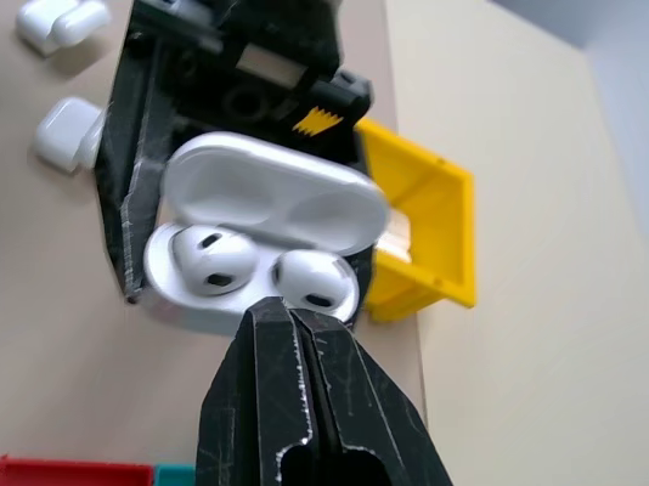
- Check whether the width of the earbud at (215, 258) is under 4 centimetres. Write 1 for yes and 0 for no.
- 1
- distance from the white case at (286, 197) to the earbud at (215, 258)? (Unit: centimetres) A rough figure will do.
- Around 2 centimetres.
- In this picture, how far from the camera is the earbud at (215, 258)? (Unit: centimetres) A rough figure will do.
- I'd estimate 10 centimetres.
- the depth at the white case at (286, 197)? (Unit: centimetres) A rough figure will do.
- 11 centimetres or so.
